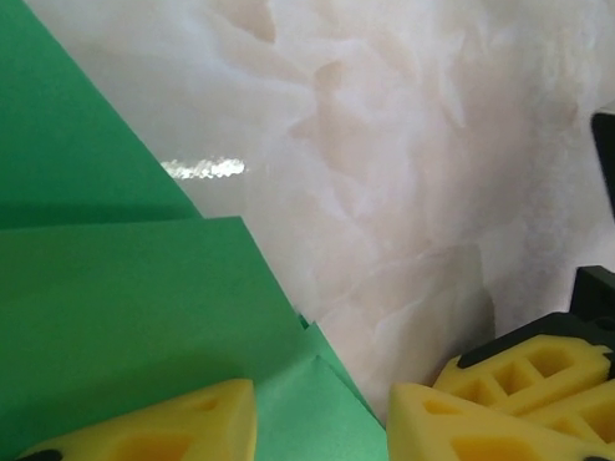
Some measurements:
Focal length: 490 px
[INFO] camera range to the paper seen at <90, 295>: 68 mm
[INFO] depth margin the point at <610, 238> over the point at <462, 302>: 91 mm
[INFO] the point at <293, 82> camera distance: 95 mm
[INFO] sensor-to-point at <361, 166> distance: 111 mm
